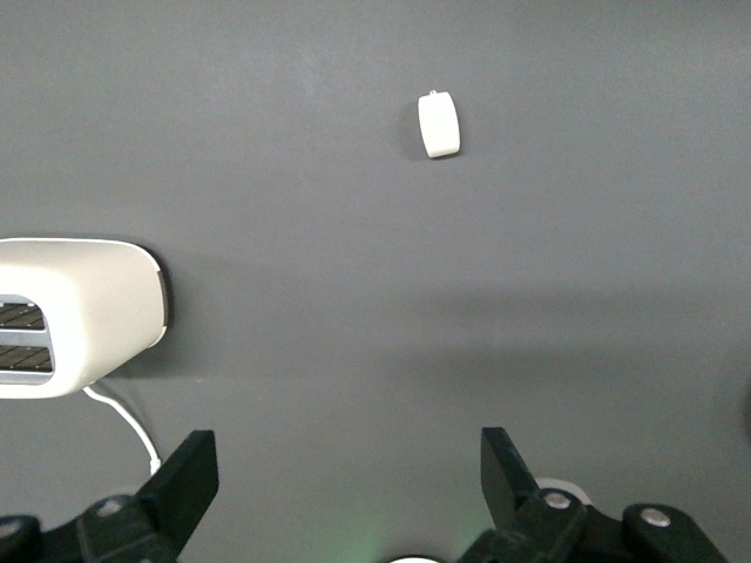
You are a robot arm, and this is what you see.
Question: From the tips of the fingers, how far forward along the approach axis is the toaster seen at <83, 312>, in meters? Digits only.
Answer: 0.25

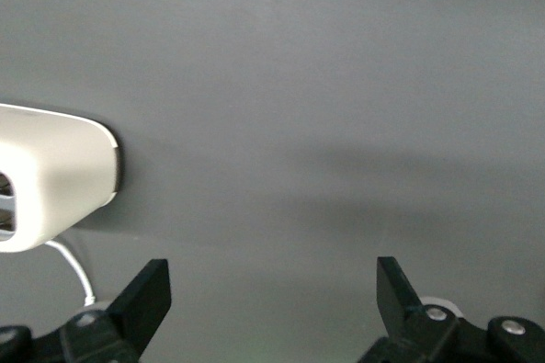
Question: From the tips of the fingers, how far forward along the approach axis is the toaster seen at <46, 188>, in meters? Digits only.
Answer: 0.22

